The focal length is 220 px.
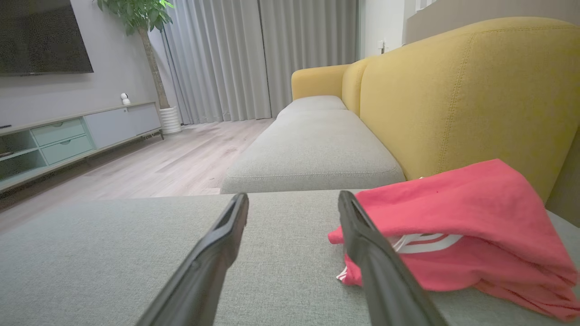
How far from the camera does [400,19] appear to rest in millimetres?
1540

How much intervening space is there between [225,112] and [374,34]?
256.3 cm

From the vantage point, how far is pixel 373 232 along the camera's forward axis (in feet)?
0.274

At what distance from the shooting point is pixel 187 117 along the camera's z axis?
3.970m

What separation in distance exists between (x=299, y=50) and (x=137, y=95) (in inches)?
95.16

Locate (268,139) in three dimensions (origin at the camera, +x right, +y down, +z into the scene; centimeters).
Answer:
(-9.0, -17.6, 93.7)

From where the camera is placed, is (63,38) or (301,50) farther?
(301,50)

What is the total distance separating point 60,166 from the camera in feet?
5.809

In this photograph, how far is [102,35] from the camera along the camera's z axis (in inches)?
96.97

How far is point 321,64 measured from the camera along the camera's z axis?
344.0cm

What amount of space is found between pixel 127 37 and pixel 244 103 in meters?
1.749

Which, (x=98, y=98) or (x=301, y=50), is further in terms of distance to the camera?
(x=301, y=50)

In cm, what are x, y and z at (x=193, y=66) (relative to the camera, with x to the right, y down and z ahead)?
(-157.8, -186.9, 360.2)

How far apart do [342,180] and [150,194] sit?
132.2cm

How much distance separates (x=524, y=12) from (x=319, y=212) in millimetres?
836

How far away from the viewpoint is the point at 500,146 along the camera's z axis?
0.472 meters

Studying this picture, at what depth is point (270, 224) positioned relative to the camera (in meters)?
0.346

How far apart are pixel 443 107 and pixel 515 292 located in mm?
425

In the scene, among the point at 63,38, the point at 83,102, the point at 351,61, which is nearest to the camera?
the point at 63,38

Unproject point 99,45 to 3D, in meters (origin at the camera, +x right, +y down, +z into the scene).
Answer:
(-2.178, -1.550, 2.433)

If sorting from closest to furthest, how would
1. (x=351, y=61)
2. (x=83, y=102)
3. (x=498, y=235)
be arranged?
(x=498, y=235), (x=83, y=102), (x=351, y=61)

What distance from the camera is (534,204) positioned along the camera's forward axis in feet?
0.681
